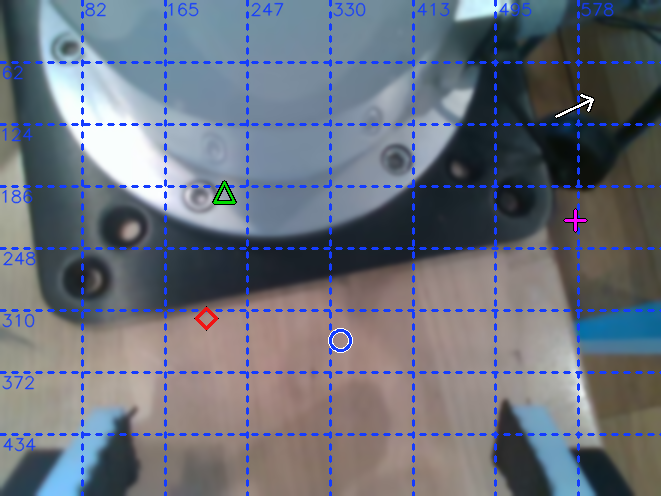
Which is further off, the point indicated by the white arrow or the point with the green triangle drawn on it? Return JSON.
{"value": "point indicated by the white arrow"}
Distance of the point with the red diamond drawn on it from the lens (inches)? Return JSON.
{"value_in": 7.1}
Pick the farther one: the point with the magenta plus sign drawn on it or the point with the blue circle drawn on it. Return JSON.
{"value": "point with the magenta plus sign drawn on it"}
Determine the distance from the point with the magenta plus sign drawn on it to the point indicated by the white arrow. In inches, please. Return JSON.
{"value_in": 8.6}
